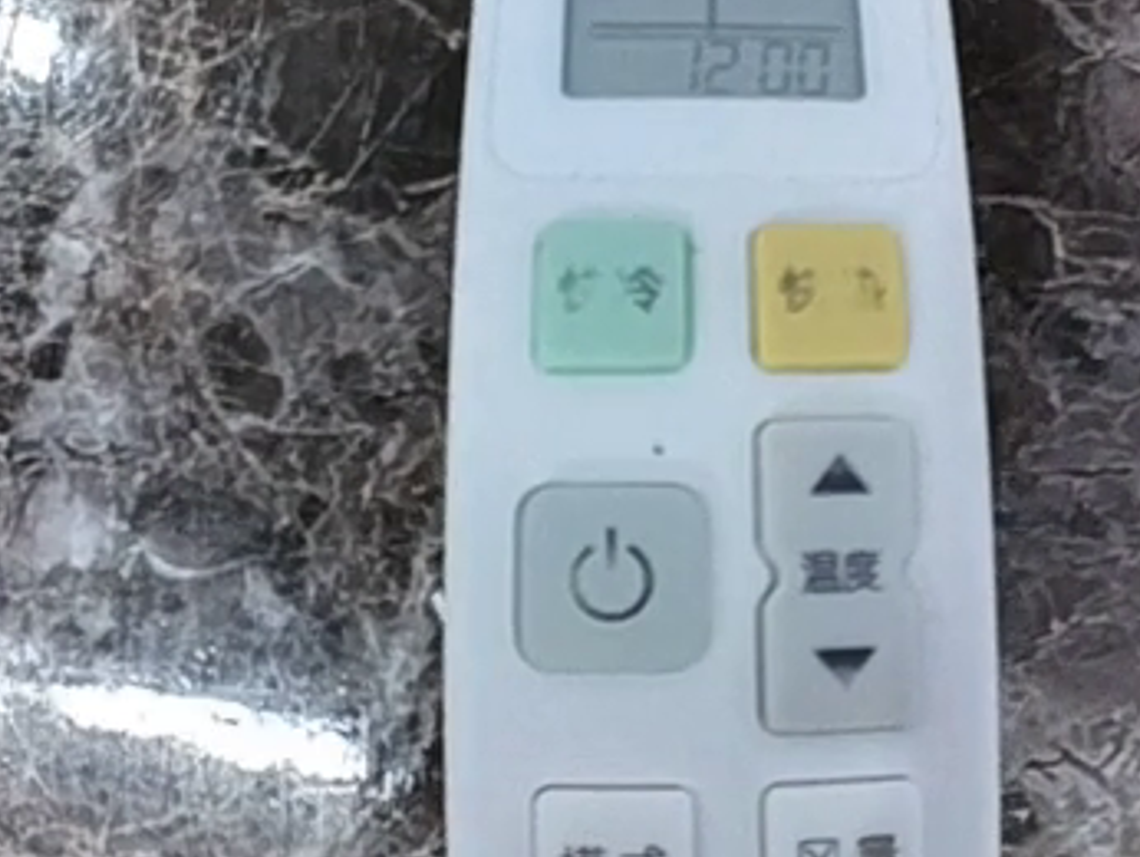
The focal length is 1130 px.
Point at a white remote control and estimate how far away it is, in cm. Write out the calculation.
Pixel: (726, 664)
Opposite edges: (453, 380), (980, 380)
Apparent size = 980 - 453 = 527 px
Real size ≈ 3.5 cm
Distance from the camera = focal length · real size / apparent size = 1130 · 3.5 / 527 = 7.5 cm
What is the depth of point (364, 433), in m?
0.109
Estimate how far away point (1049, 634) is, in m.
0.120
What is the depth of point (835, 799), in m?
0.068
